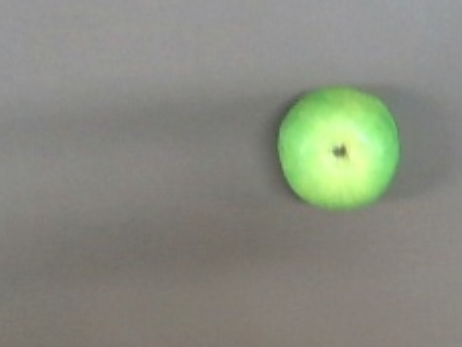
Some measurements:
From the look of it, the apple is 48 centimetres from the camera.
The apple has a width of 8 centimetres.
